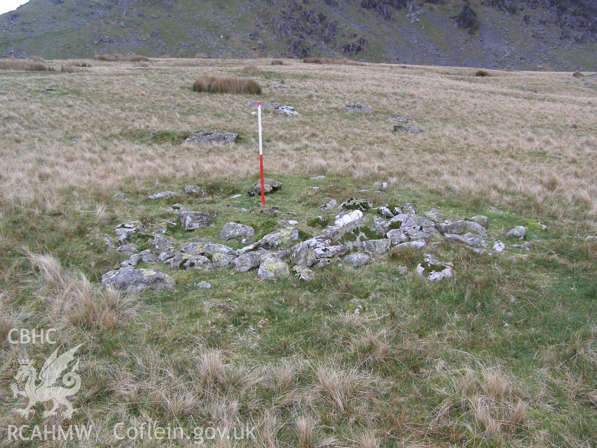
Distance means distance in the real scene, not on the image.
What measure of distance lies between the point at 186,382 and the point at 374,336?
1.78m

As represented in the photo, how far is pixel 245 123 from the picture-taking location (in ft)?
56.5

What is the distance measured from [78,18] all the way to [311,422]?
103726 millimetres

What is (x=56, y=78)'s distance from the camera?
80.2ft

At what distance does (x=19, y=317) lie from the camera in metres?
3.34

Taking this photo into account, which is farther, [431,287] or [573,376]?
[431,287]

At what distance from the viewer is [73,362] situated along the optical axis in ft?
9.45

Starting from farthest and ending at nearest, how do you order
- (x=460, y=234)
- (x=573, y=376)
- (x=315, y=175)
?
(x=315, y=175)
(x=460, y=234)
(x=573, y=376)

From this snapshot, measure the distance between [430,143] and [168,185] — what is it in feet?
36.6

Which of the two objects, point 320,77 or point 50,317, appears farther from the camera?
point 320,77

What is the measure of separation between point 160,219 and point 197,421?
182 inches

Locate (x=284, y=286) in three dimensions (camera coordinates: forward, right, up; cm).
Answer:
(424, -18, -80)

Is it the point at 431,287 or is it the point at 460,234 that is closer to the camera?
the point at 431,287

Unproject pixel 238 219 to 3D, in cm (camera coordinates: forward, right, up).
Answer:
(651, -119, 9)

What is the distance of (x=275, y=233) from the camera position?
18.3 feet

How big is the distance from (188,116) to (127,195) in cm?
1159

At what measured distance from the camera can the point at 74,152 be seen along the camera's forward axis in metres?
11.4

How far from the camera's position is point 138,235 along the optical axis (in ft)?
18.2

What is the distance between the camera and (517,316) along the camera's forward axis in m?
3.72

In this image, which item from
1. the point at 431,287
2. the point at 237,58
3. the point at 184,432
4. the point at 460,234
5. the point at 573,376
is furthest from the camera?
the point at 237,58

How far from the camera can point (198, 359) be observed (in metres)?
2.96

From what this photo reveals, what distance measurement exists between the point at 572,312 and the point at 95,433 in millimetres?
4782

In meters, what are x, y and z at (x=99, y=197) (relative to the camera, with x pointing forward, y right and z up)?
(6.95, -4.17, 0.55)
